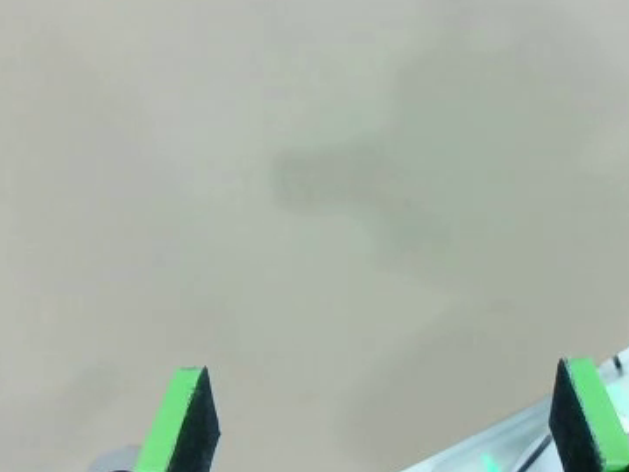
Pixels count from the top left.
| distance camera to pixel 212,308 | 0.351 m. |
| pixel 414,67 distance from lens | 0.317 m. |
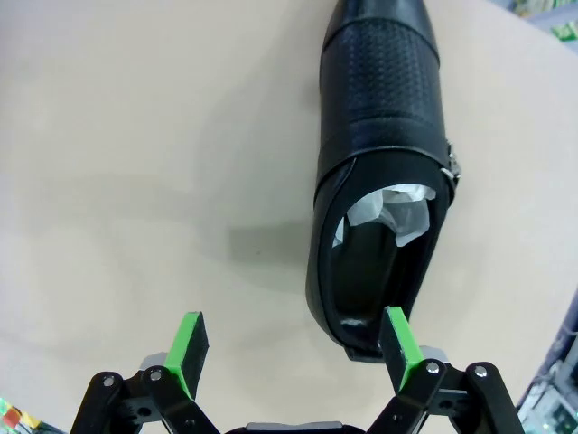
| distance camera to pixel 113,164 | 0.234 m. |
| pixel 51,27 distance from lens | 0.197 m. |
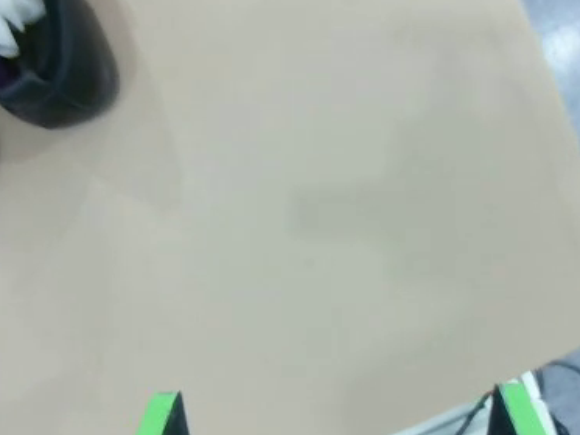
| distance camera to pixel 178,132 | 0.379 m. |
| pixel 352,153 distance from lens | 0.379 m. |
